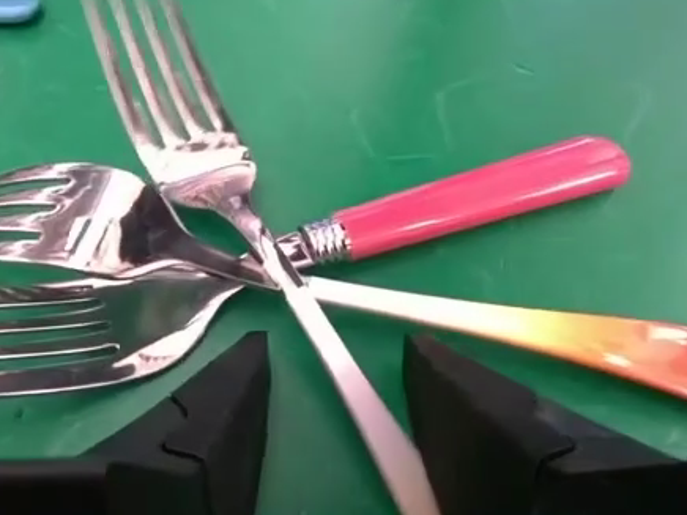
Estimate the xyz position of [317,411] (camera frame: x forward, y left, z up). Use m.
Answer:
(0.095, 0.005, -0.029)

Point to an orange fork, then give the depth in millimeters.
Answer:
(599, 345), 105 millimeters

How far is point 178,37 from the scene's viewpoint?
152 mm

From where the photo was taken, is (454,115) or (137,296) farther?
(454,115)

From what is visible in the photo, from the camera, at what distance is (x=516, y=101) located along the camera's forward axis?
0.16 meters

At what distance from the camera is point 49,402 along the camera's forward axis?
0.09 metres

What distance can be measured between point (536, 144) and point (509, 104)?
1.6 centimetres

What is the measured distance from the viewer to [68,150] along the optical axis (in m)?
0.12

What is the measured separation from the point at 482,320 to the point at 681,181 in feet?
0.28

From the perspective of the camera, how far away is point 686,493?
0.139ft

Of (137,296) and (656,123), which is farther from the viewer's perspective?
(656,123)

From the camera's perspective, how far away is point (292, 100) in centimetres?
14.4

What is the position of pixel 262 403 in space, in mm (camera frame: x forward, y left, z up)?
(90, 15, -26)

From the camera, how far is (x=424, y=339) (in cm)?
10.4

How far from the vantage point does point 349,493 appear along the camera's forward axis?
0.09 meters

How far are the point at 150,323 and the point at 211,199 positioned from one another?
31 millimetres

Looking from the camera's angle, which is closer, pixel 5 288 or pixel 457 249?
pixel 5 288

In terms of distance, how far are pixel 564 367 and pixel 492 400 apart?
4.0cm
